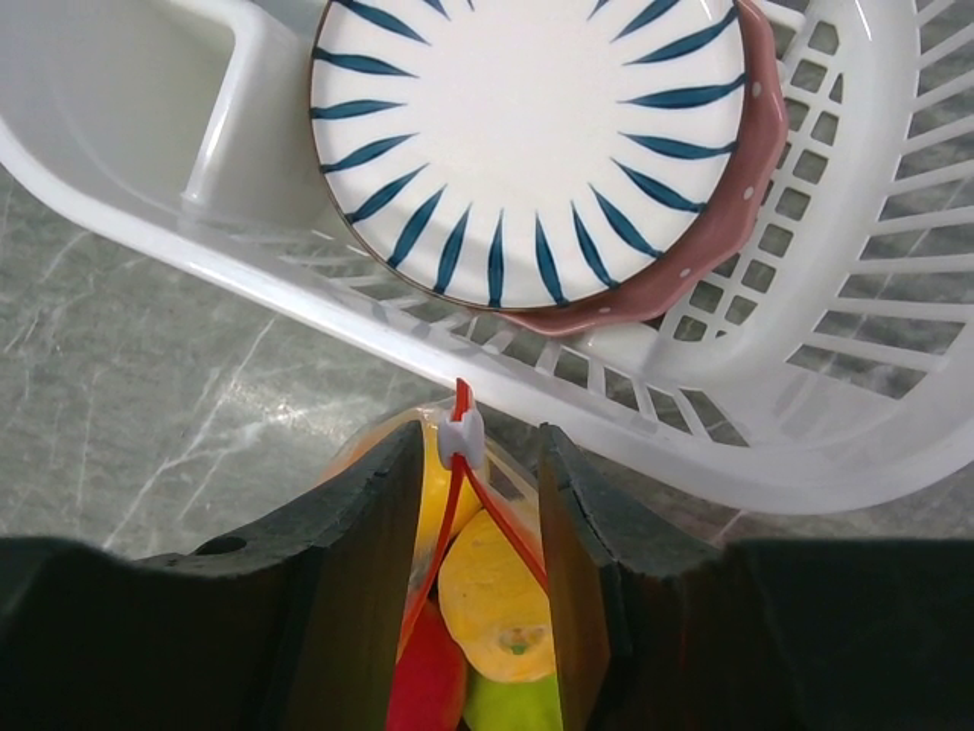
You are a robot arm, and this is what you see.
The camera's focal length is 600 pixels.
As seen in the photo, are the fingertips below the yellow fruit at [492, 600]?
No.
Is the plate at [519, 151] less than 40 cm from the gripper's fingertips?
Yes.
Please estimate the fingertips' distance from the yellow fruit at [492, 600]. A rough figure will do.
4 in.
